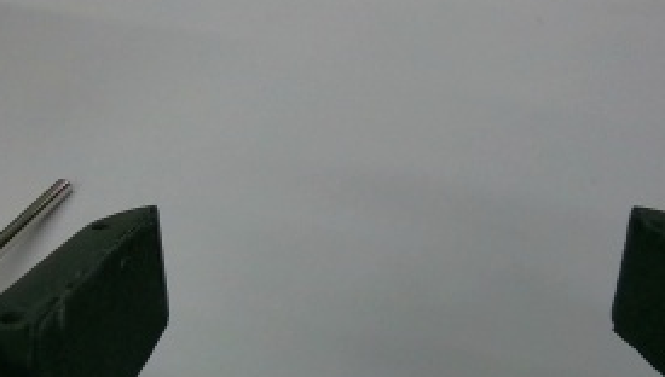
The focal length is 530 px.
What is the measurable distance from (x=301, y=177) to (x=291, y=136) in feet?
0.074

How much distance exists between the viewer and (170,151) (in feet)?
0.686

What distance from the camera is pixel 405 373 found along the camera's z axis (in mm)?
150

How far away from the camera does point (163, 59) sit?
0.812 ft

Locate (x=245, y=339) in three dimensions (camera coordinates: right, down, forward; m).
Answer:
(-0.026, 0.045, 0.157)

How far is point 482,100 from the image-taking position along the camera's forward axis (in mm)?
228

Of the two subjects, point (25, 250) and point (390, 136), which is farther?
point (390, 136)

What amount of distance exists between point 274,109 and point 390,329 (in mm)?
109

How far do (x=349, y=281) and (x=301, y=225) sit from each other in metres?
0.028

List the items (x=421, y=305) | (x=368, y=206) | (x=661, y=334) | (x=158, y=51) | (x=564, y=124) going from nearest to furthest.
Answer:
(x=661, y=334) → (x=421, y=305) → (x=368, y=206) → (x=564, y=124) → (x=158, y=51)

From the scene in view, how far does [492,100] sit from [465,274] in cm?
9.1

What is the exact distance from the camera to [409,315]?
6.38 inches

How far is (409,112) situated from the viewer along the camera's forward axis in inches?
8.79

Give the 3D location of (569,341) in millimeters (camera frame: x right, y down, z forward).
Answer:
(72, 46, 156)

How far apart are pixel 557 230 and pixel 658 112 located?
0.089m

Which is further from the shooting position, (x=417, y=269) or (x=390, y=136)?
(x=390, y=136)

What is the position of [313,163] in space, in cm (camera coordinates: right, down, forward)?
(-0.7, -1.0, 20.4)

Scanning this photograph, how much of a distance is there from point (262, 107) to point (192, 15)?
8.2cm

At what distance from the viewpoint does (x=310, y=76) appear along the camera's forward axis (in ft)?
0.781

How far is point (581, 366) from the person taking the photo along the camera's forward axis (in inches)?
5.94

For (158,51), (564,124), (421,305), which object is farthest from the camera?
(158,51)

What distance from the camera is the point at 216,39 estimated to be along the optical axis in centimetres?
25.7

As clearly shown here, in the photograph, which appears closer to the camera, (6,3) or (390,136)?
(390,136)
